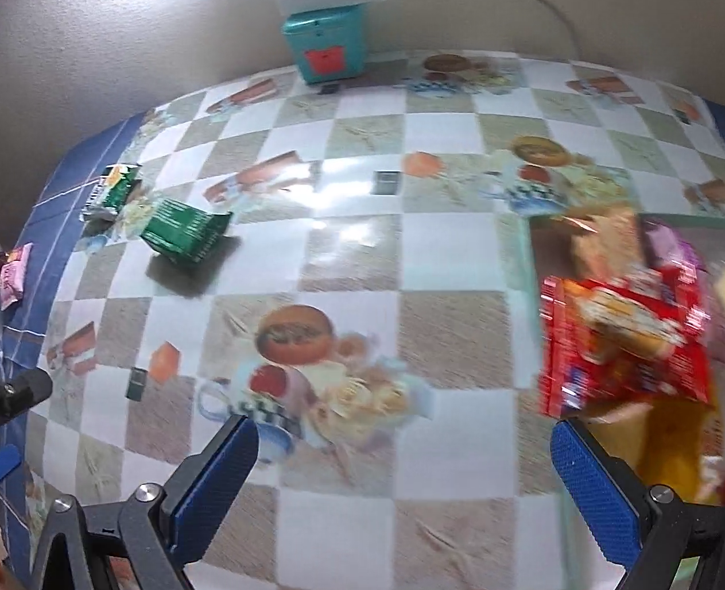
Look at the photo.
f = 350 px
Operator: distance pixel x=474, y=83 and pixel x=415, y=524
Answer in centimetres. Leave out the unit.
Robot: 38.8
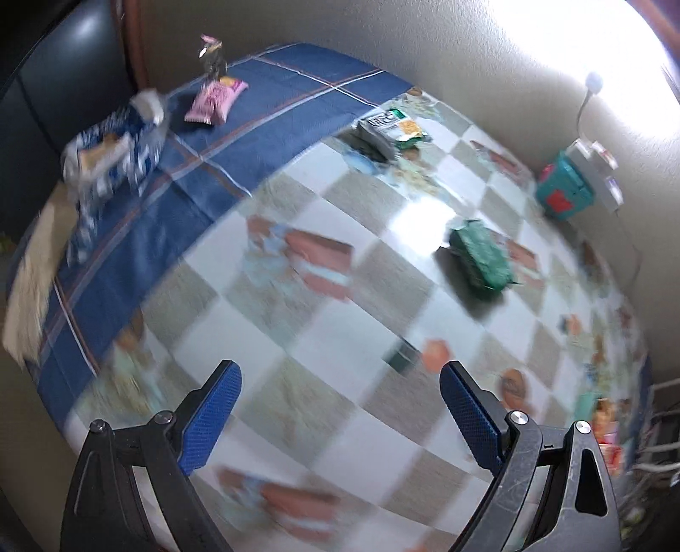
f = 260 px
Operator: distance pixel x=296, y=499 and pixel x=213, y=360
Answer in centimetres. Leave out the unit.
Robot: 12.2
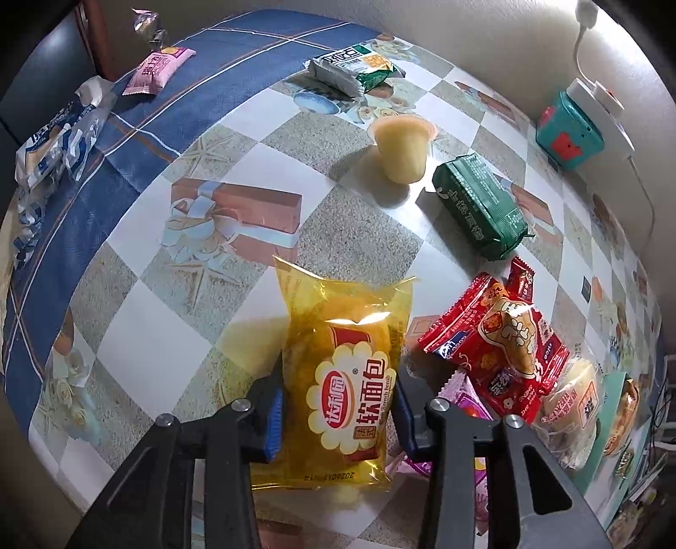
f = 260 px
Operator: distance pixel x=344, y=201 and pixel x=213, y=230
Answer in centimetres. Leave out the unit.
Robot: 8.2
